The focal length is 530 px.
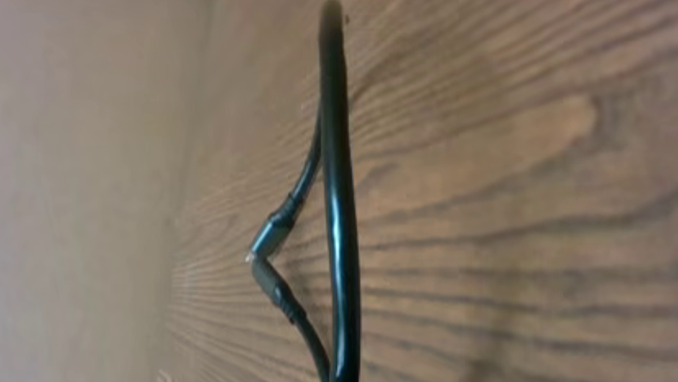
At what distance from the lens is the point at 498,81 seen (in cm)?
13.2

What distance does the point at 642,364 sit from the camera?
84 mm

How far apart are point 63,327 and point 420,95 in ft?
1.52

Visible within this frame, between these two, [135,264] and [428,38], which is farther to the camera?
[135,264]

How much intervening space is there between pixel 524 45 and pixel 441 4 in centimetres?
4.5

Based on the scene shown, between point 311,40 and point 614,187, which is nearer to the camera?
point 614,187

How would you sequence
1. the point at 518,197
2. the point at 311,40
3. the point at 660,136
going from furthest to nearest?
the point at 311,40 > the point at 518,197 > the point at 660,136

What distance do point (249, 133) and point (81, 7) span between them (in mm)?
321

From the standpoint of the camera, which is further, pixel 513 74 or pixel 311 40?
pixel 311 40

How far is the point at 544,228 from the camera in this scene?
10.9 cm

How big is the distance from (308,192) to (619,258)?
153 millimetres

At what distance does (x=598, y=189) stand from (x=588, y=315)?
0.02m

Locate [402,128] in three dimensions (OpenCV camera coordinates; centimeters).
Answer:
(2.0, -1.9, 17.0)

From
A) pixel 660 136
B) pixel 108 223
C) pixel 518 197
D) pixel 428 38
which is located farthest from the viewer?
pixel 108 223

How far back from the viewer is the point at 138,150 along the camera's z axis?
0.55 meters

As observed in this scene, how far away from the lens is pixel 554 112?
0.11 m

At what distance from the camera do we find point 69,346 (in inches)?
19.45

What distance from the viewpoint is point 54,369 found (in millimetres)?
485

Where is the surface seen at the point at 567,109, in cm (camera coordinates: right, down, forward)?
(4.7, -1.7, 11.0)

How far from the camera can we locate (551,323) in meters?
0.10

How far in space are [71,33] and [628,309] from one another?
0.58 metres

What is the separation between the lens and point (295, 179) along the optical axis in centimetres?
25.0

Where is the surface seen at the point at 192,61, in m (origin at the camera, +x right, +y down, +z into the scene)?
(-0.159, -0.140, 0.594)
